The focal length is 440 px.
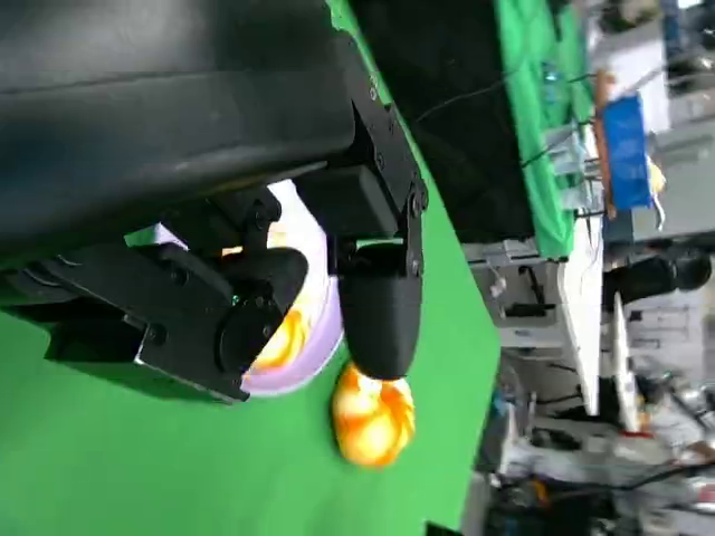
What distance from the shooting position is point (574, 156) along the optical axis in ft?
3.02

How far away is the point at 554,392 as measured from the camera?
3.85m

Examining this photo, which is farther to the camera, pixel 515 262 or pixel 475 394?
pixel 515 262

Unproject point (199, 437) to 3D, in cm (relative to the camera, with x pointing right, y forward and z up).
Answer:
(-11.1, 29.5, -11.3)

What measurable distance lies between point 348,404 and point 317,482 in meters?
0.07

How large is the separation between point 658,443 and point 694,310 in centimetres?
153.5

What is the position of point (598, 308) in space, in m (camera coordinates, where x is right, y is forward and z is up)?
(0.904, 1.687, -0.151)

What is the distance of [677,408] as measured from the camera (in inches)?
116.78

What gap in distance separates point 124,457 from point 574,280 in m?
1.40

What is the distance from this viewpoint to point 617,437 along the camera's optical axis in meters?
3.00

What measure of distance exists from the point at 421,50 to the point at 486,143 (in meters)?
0.23

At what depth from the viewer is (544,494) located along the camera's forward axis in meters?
2.88

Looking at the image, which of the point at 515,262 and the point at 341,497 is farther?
the point at 515,262

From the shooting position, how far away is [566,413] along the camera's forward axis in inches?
135.21

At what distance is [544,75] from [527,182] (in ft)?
0.76

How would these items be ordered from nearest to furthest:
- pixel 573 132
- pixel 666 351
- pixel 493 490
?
pixel 573 132, pixel 493 490, pixel 666 351

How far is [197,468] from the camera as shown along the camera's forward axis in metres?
0.29

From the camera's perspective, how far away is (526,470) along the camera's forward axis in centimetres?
301.5

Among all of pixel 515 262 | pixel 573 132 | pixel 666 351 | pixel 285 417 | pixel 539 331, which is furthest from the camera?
pixel 666 351

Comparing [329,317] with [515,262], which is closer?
[329,317]

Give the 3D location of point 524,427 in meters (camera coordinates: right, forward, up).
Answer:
(1.260, 3.429, -1.239)

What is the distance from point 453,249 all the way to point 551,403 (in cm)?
357.1

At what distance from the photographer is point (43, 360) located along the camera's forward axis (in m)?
0.23
